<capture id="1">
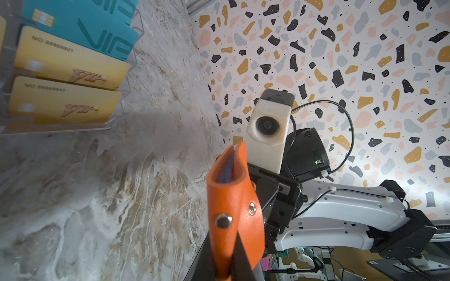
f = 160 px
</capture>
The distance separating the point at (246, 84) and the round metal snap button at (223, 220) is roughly 688 millimeters.
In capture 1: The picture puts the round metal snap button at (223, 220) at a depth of 64 millimeters.
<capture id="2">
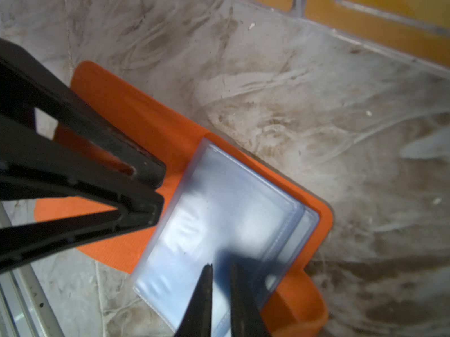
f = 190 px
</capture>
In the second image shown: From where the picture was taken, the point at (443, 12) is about 65 millimeters away.
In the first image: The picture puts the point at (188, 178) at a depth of 371 millimeters.
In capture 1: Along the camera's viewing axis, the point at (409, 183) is 604 millimeters out.
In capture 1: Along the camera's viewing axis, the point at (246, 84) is 682 millimeters out.
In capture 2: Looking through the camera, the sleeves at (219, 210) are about 99 millimeters away.
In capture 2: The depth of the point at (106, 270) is 144 millimeters.
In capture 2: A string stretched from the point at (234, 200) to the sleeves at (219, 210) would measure 10 millimeters.
